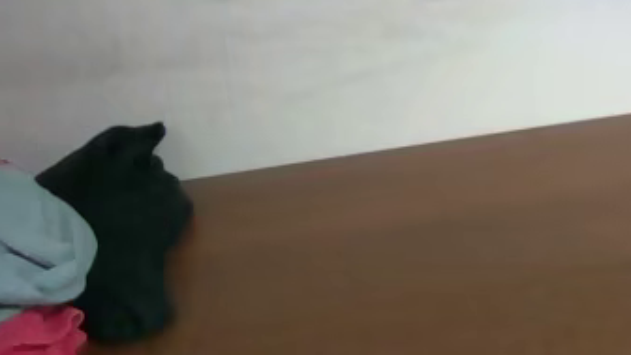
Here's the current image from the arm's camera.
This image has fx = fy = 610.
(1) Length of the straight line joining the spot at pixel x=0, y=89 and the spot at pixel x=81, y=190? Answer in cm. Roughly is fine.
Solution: It's about 15 centimeters.
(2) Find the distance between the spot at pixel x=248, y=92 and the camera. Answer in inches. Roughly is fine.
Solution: I'd say 24 inches.
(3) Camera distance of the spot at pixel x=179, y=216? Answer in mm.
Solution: Estimated at 535 millimeters.
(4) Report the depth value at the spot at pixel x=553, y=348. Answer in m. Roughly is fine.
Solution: Approximately 0.34 meters.
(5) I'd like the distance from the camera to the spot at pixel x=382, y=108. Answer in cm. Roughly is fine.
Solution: Approximately 62 centimeters.
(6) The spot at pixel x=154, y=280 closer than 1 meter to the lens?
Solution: Yep.
